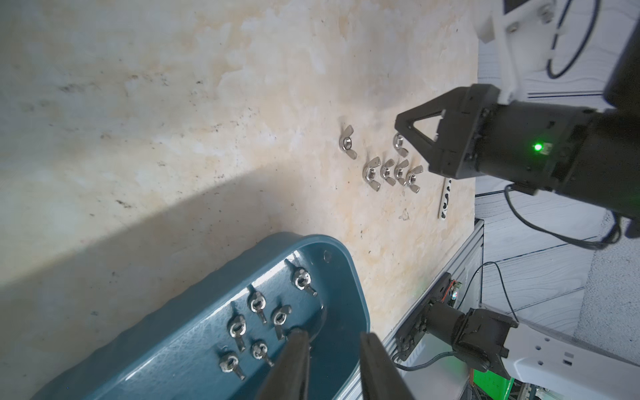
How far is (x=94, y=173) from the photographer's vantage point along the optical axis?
135 mm

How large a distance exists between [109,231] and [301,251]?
148mm

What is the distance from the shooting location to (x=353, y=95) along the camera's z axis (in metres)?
0.25

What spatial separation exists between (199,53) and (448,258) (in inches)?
21.75

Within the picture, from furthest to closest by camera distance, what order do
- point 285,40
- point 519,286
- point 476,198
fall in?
point 519,286
point 476,198
point 285,40

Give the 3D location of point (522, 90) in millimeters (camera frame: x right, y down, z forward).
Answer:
(148, -83, 167)

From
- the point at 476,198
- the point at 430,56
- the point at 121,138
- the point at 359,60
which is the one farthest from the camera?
the point at 476,198

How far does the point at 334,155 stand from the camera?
25.0cm

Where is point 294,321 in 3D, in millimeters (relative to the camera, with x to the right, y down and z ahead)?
(-34, 118, 249)

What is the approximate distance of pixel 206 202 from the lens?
17.7cm

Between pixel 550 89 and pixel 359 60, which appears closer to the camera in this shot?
pixel 359 60

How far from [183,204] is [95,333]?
9.5 centimetres

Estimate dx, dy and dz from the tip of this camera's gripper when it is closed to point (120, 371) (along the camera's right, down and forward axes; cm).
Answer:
(-10.3, 2.6, 1.7)

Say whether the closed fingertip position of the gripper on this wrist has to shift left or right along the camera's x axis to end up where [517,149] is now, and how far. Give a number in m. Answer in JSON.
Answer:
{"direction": "right", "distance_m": 0.134}

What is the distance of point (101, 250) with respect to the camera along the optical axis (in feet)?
0.47

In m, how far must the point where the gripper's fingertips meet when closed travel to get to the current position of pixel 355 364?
0.17

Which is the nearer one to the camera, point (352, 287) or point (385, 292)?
point (352, 287)

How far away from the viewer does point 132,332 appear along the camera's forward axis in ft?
0.49

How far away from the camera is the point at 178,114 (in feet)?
0.51

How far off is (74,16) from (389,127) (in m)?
0.29

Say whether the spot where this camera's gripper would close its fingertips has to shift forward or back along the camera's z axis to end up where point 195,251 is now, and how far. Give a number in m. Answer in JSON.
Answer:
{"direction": "forward", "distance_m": 0.082}

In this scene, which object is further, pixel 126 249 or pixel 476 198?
pixel 476 198

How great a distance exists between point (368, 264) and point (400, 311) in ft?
0.48

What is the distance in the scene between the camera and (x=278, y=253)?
15.8cm

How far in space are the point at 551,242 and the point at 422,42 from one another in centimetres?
54.5

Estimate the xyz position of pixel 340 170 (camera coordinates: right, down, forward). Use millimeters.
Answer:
(18, -41, 260)

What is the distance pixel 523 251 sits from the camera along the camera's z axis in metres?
0.58
